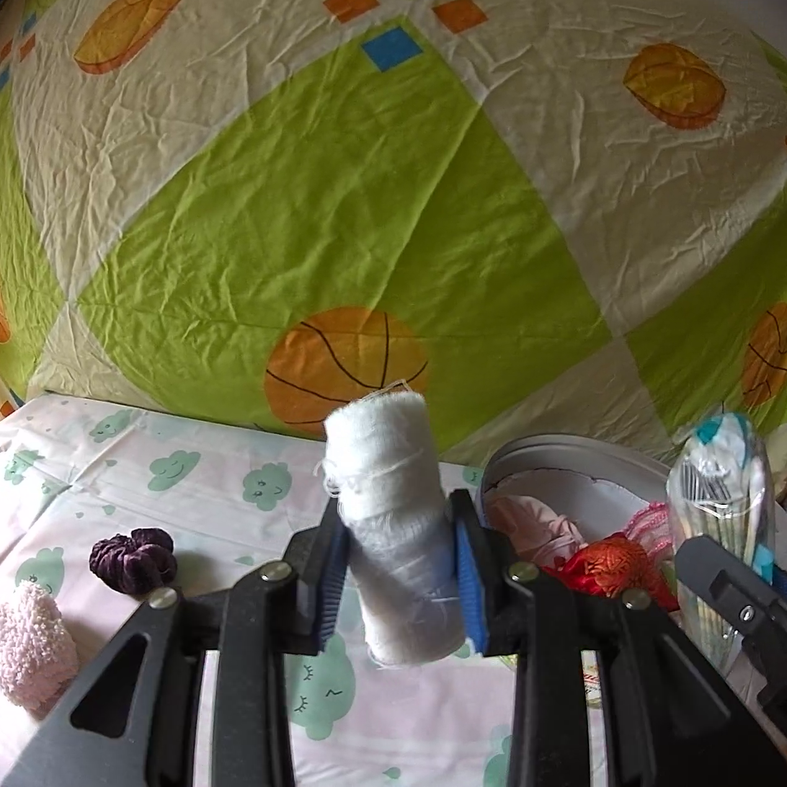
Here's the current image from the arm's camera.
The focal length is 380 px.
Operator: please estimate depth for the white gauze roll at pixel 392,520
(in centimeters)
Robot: about 9.7 centimeters
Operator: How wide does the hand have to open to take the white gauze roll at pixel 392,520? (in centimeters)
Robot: about 2.8 centimeters
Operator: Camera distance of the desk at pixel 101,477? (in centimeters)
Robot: about 26.7 centimeters
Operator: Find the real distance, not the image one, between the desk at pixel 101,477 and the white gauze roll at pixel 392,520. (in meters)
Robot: about 0.325 meters
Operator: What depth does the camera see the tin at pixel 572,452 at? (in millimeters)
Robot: about 370 millimeters
